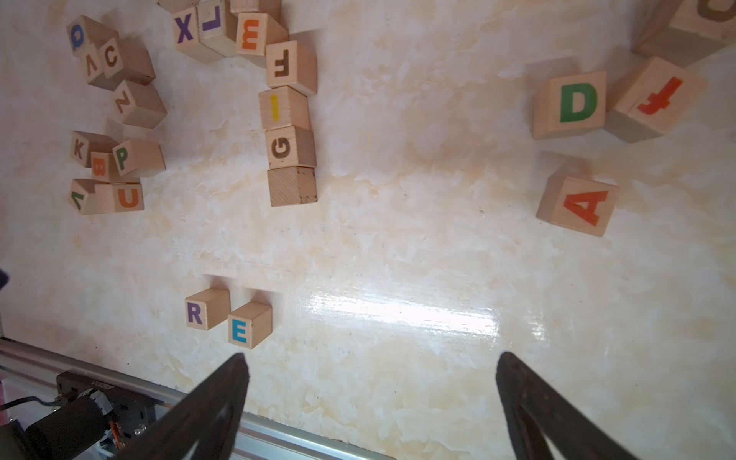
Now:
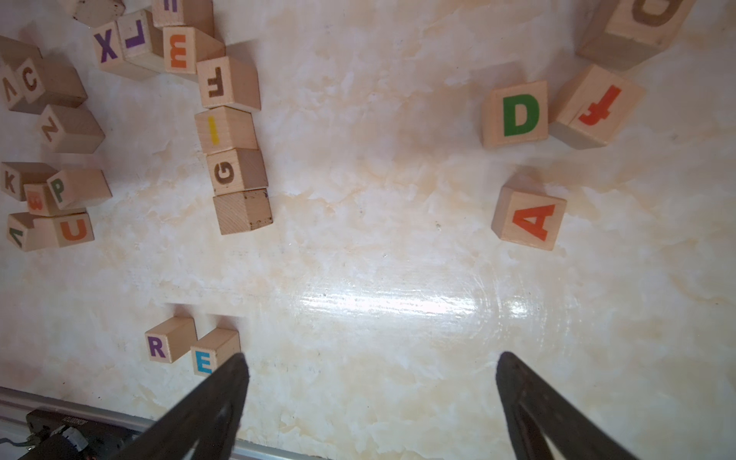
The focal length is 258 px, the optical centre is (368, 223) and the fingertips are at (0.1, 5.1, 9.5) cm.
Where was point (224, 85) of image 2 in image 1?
[290, 66]
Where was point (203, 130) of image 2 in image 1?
[265, 107]
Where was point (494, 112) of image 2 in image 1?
[550, 100]
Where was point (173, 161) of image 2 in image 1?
[228, 139]
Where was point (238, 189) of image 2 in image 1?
[293, 163]
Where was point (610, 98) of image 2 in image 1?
[671, 89]
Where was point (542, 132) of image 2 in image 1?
[599, 120]
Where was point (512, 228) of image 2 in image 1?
[562, 212]
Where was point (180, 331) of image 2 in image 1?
[217, 301]
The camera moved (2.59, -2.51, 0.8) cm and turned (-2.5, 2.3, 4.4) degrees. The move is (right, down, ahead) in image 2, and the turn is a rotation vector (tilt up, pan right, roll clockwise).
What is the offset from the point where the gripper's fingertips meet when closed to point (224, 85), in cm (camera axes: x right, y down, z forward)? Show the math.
In image 1: (290, 66)
Lens distortion: small
Corrected for the turn = (290, 66) rotated by (2.5, -2.3, -4.4) degrees = (263, 55)
Disparity in x = 263 − 224 = 39 px
Pixels from centre = 263 − 368 = -105 px
Depth = (focal length × move right − pixels from centre × move ahead) / disparity = (258 × 2.59 − (-105) × 0.8) / 39 = (668.22 − (-84)) / 39 = 752.22 / 39 = 19.3 cm
Right of the camera ≈ -10.8 cm
Down from the camera ≈ -9.7 cm
From the fingertips = (right, down, depth) − fingertips = (-10.8, -9.7, 19.3) − (0.1, 5.1, 9.5) = (-10.9, -14.8, 9.8) cm
Would the fingertips close on that exact spot? no
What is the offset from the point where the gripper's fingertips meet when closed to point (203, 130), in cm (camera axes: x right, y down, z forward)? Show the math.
In image 1: (265, 107)
Lens distortion: small
Corrected for the turn = (265, 107) rotated by (2.5, -2.3, -4.4) degrees = (241, 100)
Disparity in x = 241 − 203 = 38 px
Pixels from centre = 241 − 368 = -127 px
Depth = (focal length × move right − pixels from centre × move ahead) / disparity = (258 × 2.59 − (-127) × 0.8) / 38 = (668.22 − (-101.6)) / 38 = 769.82 / 38 = 20.3 cm
Right of the camera ≈ -13.0 cm
Down from the camera ≈ -6.9 cm
From the fingertips = (right, down, depth) − fingertips = (-13.0, -6.9, 20.3) − (0.1, 5.1, 9.5) = (-13.1, -12.0, 10.8) cm
Would the fingertips close on that exact spot? no
